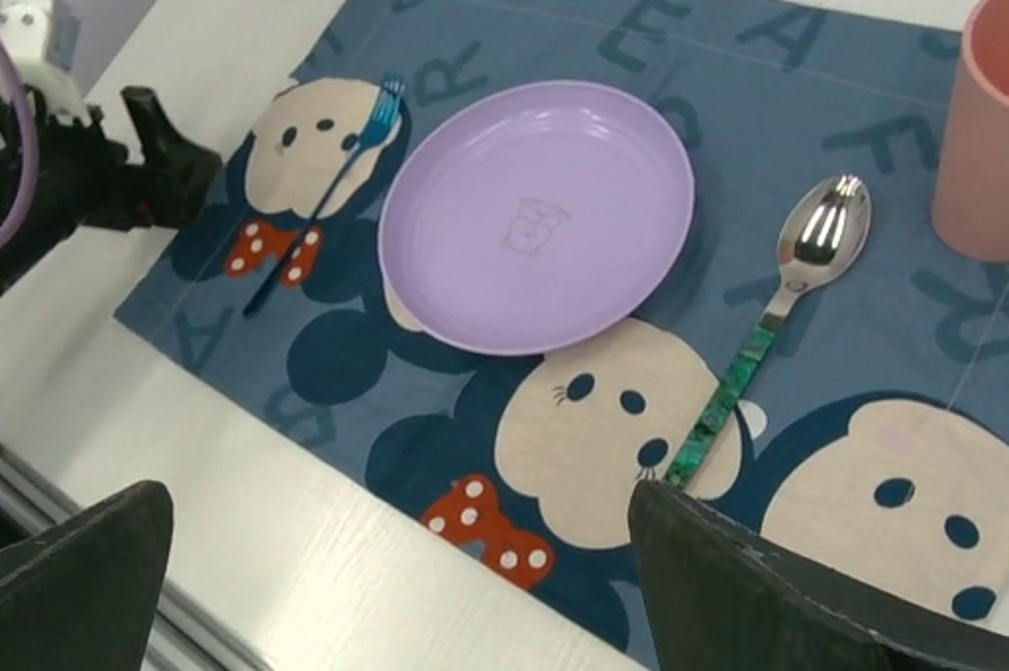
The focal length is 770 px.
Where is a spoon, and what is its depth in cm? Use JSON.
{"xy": [825, 226], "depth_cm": 40.8}
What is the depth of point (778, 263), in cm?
43.5
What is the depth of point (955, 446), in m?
0.370
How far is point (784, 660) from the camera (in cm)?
9.0
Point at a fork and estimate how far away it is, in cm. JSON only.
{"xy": [385, 110], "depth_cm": 58.9}
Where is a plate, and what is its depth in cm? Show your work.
Location: (538, 216)
Edge pixels: (398, 299), (676, 136)
Size in pixels = √((676 - 398)² + (299 - 136)²) = 322 px
Physical size ≈ 19.6 cm
Depth = focal length · physical size / size in pixels = 770 · 19.6 / 322 = 46.9 cm
